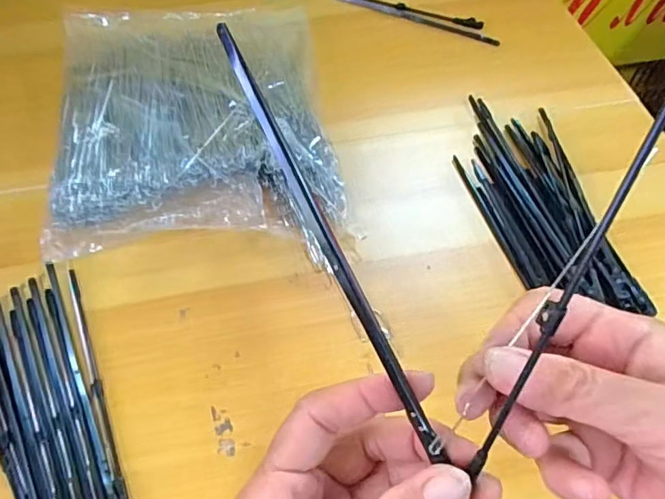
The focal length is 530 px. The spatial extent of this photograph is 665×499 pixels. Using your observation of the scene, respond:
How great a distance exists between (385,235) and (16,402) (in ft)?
1.286

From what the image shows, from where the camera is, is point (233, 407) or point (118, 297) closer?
point (233, 407)

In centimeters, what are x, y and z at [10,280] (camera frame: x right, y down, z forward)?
(-21.9, 2.1, 35.8)

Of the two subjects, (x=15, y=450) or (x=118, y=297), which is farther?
(x=118, y=297)

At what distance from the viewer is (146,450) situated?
0.992ft

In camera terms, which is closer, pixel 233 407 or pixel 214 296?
pixel 233 407

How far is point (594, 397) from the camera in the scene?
0.576 feet

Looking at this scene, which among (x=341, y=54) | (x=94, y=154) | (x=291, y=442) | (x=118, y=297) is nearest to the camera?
(x=291, y=442)

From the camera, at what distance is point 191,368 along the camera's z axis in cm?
33.0

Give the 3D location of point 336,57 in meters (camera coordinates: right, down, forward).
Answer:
(0.004, -0.197, 0.542)

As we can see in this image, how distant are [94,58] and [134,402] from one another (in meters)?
0.294

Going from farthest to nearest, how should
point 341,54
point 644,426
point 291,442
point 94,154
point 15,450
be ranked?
point 341,54 → point 94,154 → point 15,450 → point 291,442 → point 644,426

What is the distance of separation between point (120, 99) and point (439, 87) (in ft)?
1.051

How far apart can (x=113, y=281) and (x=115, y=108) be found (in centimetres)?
14.4

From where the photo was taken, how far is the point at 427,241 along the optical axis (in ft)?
1.978

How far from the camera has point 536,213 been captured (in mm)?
389

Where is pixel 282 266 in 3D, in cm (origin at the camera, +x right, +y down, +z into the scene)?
(-3.5, 1.2, 37.1)

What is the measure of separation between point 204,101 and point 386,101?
22.2 centimetres

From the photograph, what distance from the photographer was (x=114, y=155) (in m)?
0.389

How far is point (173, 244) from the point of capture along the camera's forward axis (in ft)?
1.235

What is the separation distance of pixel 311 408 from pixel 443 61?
45.3 cm

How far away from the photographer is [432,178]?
59.1 centimetres

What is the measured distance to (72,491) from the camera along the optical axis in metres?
0.288
